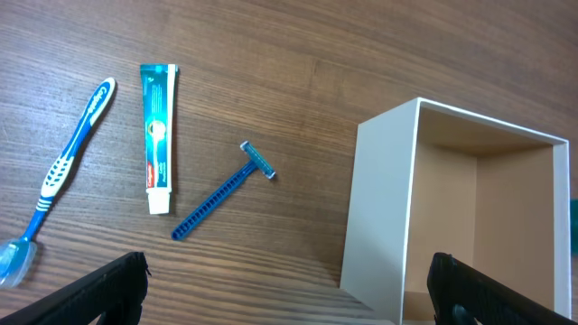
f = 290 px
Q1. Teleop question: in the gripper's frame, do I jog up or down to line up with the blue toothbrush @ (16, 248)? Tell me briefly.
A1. Shift down.

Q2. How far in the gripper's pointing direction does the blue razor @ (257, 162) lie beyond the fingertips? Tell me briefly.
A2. The blue razor @ (257, 162): 190 mm.

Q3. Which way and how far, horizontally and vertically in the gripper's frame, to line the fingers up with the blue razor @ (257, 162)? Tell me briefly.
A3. You'd move 31 mm left and 55 mm down.

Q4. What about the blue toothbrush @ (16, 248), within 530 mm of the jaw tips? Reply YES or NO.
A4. YES

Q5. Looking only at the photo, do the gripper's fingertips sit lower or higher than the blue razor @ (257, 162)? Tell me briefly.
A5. The gripper's fingertips are lower in the photo.

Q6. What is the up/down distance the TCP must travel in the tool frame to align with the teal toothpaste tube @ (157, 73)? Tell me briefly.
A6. Go 26 mm up.

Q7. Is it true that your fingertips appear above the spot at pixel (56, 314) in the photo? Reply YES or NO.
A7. YES.

